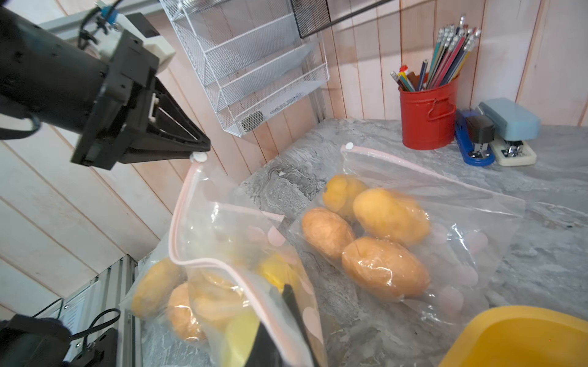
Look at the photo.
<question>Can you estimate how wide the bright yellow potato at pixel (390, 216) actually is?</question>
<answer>approx. 2 inches</answer>
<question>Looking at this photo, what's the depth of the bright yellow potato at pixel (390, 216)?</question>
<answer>approx. 10 inches</answer>
